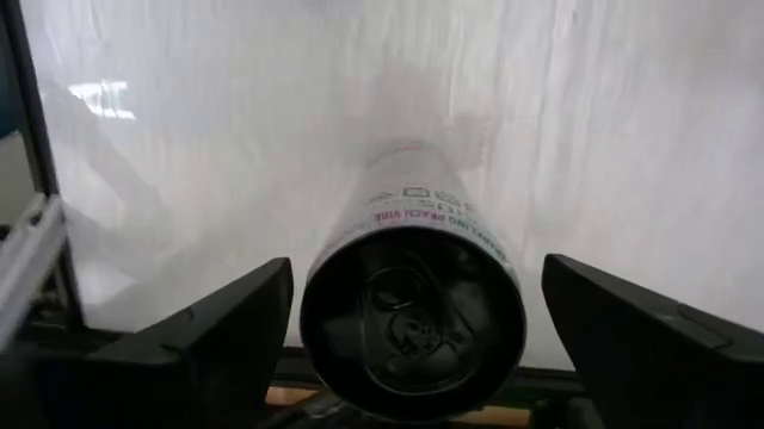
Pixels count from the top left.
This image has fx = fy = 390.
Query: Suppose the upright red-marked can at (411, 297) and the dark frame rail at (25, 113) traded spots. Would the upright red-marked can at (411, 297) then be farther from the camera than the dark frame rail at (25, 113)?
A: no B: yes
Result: B
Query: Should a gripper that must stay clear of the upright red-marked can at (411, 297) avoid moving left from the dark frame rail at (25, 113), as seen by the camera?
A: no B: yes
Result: A
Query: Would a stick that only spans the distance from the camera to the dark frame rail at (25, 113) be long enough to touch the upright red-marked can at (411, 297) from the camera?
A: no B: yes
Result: B
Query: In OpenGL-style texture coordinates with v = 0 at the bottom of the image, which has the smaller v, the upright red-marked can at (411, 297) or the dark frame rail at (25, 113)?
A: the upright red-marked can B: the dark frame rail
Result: A
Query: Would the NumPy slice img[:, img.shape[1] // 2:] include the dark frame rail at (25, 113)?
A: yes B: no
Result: B
